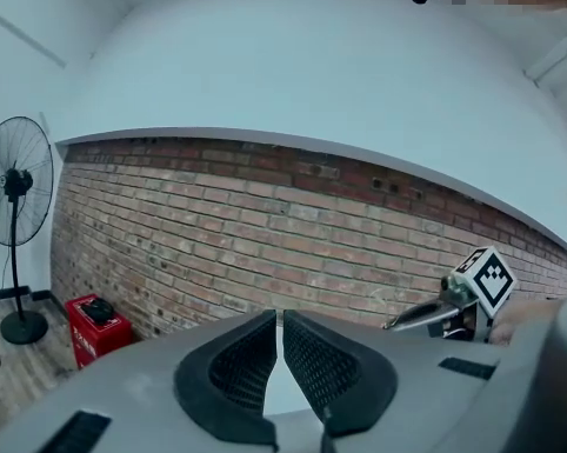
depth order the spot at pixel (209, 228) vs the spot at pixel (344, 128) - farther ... spot at pixel (209, 228)
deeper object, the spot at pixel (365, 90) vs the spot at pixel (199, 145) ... spot at pixel (199, 145)
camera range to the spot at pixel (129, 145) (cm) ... 74.6
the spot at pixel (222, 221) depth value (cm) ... 68.0
